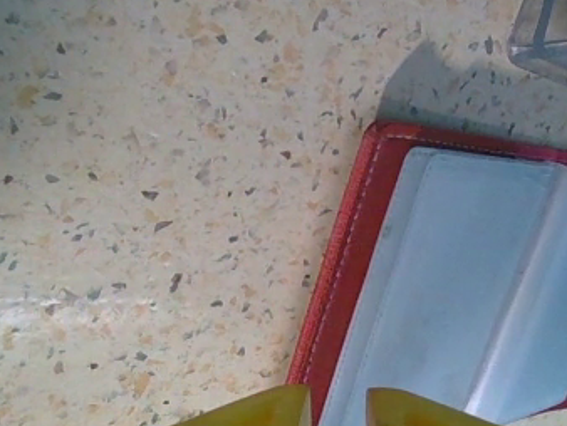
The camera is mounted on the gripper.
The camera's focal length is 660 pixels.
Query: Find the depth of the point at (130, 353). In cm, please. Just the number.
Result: 14.1
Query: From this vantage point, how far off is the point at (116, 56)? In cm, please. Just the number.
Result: 11.3
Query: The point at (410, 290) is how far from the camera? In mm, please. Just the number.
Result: 169
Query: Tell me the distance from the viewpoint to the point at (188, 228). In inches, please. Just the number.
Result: 5.4
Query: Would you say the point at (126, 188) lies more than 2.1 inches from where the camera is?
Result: Yes
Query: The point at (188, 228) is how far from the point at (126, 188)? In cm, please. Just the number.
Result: 1.7
